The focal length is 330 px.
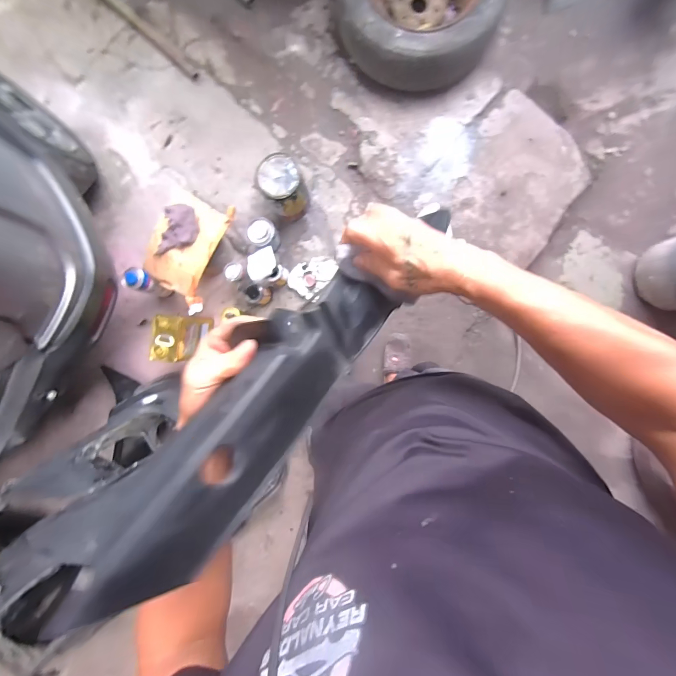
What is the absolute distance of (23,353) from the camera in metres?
0.897

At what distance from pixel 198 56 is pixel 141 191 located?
590 millimetres

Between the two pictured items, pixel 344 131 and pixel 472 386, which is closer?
pixel 472 386

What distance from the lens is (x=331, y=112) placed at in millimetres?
1306

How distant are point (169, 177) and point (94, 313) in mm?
674

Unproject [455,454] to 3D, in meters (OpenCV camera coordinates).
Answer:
(0.102, 0.102, 0.289)

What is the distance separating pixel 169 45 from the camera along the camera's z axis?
1.341 metres

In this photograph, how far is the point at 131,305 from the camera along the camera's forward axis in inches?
54.54

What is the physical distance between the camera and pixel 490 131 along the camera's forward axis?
4.130 ft

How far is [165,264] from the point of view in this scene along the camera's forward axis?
1173 mm

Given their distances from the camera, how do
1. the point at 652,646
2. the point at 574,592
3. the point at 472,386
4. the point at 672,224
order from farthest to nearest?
the point at 672,224 → the point at 472,386 → the point at 574,592 → the point at 652,646

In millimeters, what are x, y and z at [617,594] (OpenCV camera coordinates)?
(133, 122, 158)

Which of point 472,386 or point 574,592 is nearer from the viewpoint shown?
point 574,592

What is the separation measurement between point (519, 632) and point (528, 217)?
1.396 m

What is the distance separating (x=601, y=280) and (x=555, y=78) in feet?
2.672

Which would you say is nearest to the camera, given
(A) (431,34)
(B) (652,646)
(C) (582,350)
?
(B) (652,646)

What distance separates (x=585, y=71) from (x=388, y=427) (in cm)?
165.9

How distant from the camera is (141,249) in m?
1.377

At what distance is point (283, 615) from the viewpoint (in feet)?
0.749

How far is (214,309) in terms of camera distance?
1.364 metres

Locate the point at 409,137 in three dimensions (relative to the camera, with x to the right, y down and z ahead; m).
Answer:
(0.276, -0.777, 1.290)

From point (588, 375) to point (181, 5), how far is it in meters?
1.922

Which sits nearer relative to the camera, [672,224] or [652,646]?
[652,646]
